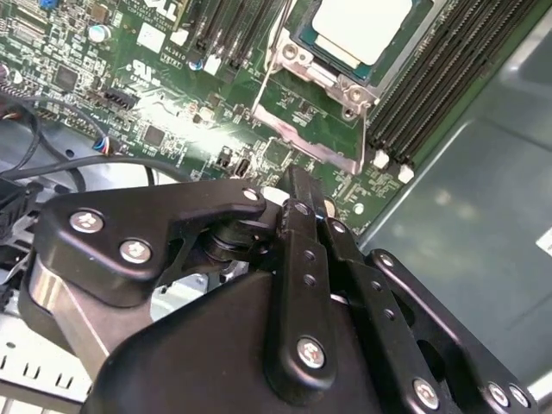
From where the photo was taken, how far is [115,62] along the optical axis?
201 mm

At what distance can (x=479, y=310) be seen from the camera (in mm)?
150

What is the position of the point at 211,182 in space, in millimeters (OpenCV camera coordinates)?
(-20, -7, 111)

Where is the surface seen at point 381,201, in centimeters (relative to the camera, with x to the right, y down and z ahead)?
(7.8, -0.3, 25.0)

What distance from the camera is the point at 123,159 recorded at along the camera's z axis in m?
0.221

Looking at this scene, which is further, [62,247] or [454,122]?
[454,122]

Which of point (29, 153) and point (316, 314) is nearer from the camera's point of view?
point (316, 314)

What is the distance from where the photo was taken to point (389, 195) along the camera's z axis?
248 millimetres

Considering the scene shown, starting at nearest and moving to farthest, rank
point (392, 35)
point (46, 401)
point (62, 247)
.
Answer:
point (62, 247)
point (392, 35)
point (46, 401)

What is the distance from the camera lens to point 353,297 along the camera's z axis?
0.300 feet

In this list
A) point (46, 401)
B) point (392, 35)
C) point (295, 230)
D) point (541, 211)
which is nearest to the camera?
point (295, 230)

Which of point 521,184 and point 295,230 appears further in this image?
point 521,184

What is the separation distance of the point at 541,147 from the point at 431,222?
0.220 feet

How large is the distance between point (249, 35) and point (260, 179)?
9.1 centimetres

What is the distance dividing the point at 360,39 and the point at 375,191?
0.340 ft

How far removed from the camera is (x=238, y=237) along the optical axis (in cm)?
11.1

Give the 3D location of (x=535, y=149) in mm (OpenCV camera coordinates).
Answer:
(126, -27, 163)

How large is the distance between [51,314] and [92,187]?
20.6 cm

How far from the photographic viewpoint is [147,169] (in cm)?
23.7

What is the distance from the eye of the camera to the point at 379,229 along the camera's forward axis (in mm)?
251

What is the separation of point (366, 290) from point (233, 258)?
0.143ft

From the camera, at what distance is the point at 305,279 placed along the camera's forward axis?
0.084 metres

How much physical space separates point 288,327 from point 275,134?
174 millimetres
